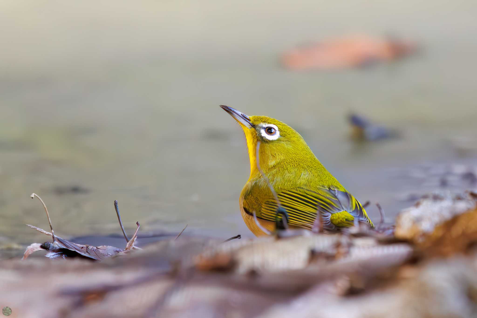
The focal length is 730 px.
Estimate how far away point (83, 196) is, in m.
0.39
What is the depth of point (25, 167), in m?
0.43
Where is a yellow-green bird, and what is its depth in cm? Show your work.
Location: (290, 180)
Edge pixels: (220, 106), (339, 228)
Apparent size = sqrt((339 - 220)^2 + (228 - 106)^2) = 170 px
Physical size: about 7.5 cm
Depth = focal length * physical size / apparent size = 730 * 7.5 / 170 = 32.2 cm
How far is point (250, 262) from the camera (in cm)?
19.4
